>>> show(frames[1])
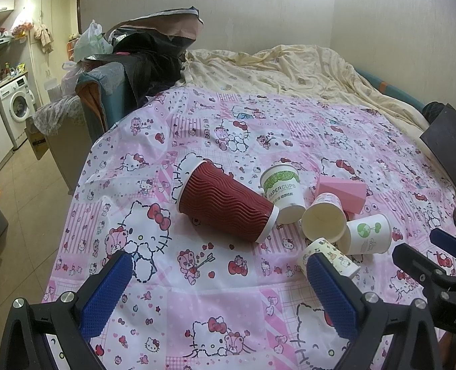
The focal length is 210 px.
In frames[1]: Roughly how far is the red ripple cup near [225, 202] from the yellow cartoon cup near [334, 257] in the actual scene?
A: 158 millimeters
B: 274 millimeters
A
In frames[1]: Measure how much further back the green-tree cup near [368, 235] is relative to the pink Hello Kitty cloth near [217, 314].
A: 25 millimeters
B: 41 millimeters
B
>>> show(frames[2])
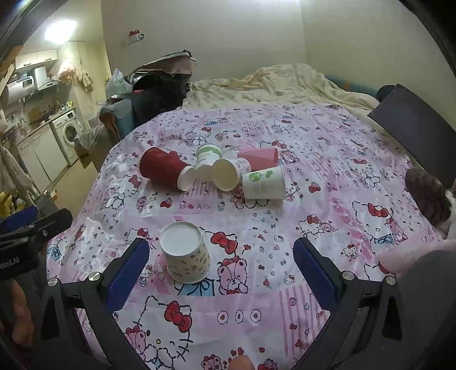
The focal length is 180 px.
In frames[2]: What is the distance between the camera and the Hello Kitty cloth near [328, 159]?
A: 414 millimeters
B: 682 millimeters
A
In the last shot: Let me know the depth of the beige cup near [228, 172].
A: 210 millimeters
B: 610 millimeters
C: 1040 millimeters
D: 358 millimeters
D
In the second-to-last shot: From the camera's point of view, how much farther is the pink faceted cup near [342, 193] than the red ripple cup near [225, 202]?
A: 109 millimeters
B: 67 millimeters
B
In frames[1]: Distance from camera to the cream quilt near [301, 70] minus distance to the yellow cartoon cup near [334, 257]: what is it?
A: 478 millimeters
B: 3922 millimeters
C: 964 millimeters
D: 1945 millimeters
C
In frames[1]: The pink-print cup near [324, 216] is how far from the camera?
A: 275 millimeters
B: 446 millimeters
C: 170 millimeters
A
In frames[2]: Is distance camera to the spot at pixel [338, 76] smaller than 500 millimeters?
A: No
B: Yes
A
